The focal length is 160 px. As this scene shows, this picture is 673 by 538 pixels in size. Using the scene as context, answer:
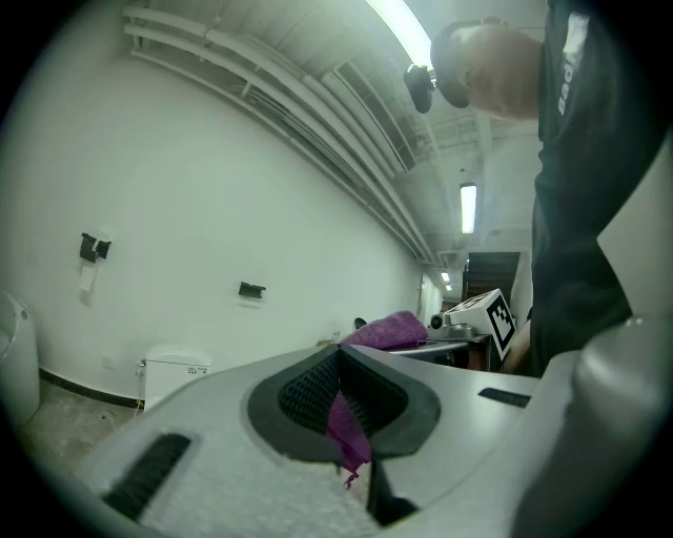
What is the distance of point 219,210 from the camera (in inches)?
37.62

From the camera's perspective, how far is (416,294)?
4156mm

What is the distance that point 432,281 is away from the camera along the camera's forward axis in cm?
460.8

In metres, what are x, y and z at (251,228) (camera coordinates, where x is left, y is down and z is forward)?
(0.662, -0.310, 1.140)

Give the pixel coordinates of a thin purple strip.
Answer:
(345, 429)

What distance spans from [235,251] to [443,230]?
11.428ft

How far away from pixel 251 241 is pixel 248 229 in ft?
0.306

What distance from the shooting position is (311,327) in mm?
1562

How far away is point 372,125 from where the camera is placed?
115.6cm

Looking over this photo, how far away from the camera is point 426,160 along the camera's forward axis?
1.556 metres

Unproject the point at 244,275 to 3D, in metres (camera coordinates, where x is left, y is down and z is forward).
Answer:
(0.696, 0.059, 1.105)

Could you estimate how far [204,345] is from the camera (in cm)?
86.0

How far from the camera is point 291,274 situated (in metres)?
1.408

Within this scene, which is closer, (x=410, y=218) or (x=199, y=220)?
(x=199, y=220)

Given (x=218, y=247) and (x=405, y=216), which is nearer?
(x=218, y=247)

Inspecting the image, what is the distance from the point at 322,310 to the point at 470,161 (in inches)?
96.63

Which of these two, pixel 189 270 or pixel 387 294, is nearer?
pixel 189 270

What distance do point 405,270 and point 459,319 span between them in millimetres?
3597

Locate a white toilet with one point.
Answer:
(177, 371)
